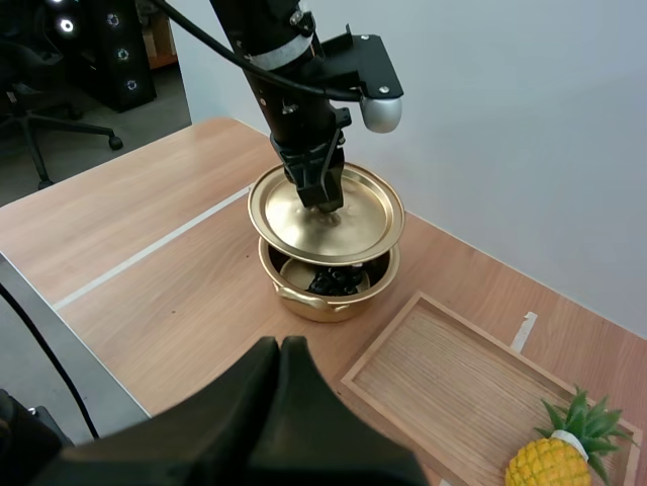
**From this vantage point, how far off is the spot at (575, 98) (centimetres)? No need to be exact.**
40 cm

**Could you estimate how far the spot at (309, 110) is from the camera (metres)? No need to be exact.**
0.31 m

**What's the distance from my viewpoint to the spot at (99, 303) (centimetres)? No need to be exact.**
47 cm

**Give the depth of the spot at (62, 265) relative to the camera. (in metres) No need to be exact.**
0.50 m

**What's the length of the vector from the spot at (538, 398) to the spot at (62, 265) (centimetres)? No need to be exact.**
59 cm

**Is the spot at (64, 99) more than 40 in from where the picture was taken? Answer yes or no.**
yes

